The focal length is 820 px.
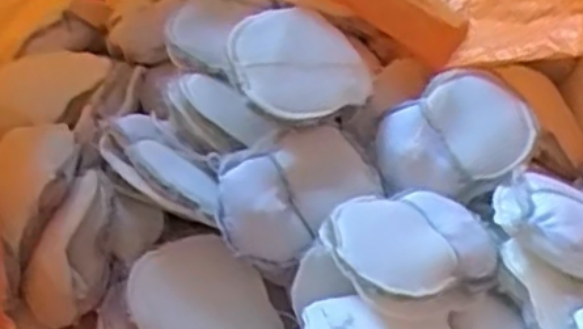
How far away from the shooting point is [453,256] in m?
0.81

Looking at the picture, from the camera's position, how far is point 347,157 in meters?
0.93

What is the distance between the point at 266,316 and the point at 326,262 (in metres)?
0.09

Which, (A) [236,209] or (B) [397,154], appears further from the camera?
(B) [397,154]

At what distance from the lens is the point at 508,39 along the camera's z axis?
3.210 feet

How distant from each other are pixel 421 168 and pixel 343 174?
0.09 m

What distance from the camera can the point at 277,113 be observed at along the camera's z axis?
0.88 m

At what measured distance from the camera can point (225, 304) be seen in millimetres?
853

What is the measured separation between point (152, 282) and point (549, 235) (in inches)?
15.68

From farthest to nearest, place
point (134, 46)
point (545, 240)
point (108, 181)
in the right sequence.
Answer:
point (134, 46) > point (108, 181) > point (545, 240)

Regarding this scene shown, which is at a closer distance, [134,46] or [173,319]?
[173,319]

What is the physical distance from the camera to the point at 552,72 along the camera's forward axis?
1.08m

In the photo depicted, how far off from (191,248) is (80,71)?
0.32 metres

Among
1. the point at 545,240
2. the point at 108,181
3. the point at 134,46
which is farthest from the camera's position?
the point at 134,46

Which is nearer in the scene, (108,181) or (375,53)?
(108,181)

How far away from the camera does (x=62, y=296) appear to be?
2.770 ft

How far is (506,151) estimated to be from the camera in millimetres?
901

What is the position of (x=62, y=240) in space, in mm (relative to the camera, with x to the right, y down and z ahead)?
(-241, 80, 851)

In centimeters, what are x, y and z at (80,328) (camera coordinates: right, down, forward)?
(-23.7, 18.4, 91.2)

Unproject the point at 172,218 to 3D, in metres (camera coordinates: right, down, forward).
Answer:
(-0.135, 0.061, 0.924)

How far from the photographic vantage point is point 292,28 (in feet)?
3.05

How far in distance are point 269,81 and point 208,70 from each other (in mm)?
82
